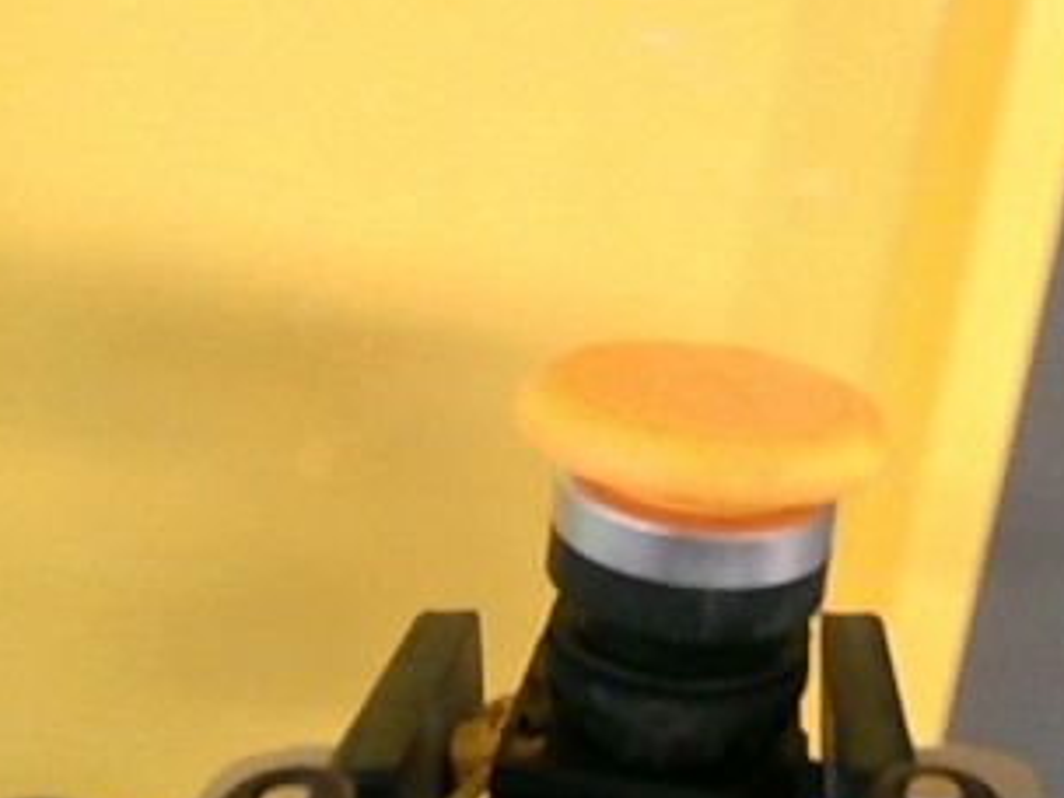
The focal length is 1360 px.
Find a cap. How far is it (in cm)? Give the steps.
Location: (698, 425)
Opposite edges: (520, 404), (886, 465)
Size in the image = √((886 − 520)² + (465 − 404)²) = 371 px
Physical size ≈ 3.6 cm
Distance = focal length × physical size ÷ size in the image = 1360 × 3.6 ÷ 371 = 13.2 cm
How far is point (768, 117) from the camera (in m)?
0.27
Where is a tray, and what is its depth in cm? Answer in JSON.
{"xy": [208, 159], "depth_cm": 26.8}
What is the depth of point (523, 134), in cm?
26.9
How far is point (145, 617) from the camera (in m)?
0.28
